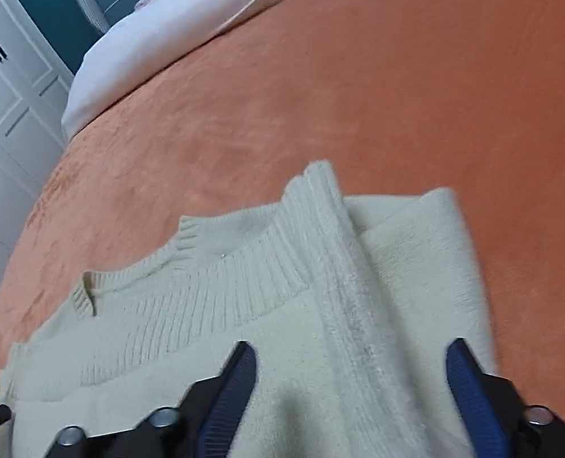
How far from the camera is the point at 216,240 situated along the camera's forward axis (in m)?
0.216

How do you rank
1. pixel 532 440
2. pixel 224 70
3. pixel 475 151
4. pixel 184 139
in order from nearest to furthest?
1. pixel 532 440
2. pixel 475 151
3. pixel 184 139
4. pixel 224 70

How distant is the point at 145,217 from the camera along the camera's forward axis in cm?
29.5

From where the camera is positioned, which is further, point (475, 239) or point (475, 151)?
point (475, 151)

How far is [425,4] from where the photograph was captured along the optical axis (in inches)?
14.02

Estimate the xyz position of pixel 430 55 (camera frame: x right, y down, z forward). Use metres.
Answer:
(0.120, -0.155, 0.258)

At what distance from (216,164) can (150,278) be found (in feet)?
0.352

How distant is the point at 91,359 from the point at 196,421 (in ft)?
0.601

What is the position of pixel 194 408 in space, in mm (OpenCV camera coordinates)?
(-25, 45, 80)

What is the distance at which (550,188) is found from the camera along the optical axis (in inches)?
5.22

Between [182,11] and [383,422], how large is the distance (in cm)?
91.3

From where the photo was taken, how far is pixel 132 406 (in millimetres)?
167

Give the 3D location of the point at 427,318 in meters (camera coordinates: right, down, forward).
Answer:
(0.055, 0.035, 0.124)

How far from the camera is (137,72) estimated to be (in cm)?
78.9

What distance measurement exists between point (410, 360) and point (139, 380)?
14.9cm

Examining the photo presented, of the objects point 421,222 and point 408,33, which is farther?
point 408,33

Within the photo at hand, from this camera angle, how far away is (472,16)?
0.289 meters

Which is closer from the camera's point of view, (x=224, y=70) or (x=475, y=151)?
(x=475, y=151)

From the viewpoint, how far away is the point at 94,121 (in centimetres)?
85.4

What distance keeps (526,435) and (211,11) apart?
900mm

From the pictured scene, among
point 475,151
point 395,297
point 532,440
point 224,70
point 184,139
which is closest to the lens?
point 532,440

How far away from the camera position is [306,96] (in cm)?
29.3

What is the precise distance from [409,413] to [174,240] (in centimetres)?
19.0
